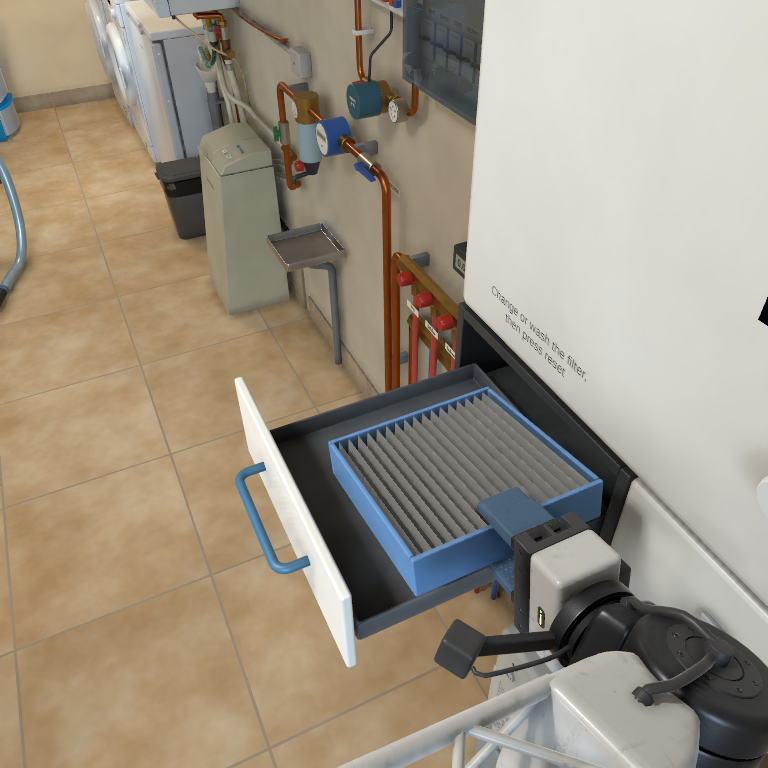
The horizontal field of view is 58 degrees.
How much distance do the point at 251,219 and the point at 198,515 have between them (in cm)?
115.4

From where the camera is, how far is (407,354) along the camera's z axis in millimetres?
1988

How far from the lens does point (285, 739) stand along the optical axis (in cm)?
160.0

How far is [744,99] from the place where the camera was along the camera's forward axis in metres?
0.417

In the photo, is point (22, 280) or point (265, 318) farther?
point (22, 280)

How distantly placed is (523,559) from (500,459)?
5.84 inches

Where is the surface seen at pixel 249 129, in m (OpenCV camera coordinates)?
(-0.511, -0.967, 2.654)

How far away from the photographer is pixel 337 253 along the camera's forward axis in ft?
7.211

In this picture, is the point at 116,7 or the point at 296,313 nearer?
the point at 296,313

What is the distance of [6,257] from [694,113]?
340.5 cm

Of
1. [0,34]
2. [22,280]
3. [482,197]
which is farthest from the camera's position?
[0,34]

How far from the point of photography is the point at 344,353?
2.549m

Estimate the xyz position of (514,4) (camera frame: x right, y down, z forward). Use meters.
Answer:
(0.109, -0.317, 0.584)

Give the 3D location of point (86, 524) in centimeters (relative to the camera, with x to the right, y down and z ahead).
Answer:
(-88.0, 41.5, 206.6)

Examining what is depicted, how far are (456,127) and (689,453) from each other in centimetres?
101.1

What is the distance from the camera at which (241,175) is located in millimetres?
2515

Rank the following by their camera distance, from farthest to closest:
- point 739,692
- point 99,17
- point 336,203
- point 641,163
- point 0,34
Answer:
point 0,34, point 99,17, point 336,203, point 641,163, point 739,692

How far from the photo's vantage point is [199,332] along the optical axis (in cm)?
276.9

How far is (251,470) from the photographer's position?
0.727m

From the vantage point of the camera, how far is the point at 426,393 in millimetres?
881

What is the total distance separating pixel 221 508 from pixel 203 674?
517mm

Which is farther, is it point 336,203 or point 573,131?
point 336,203

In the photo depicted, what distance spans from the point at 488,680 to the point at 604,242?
4.610ft
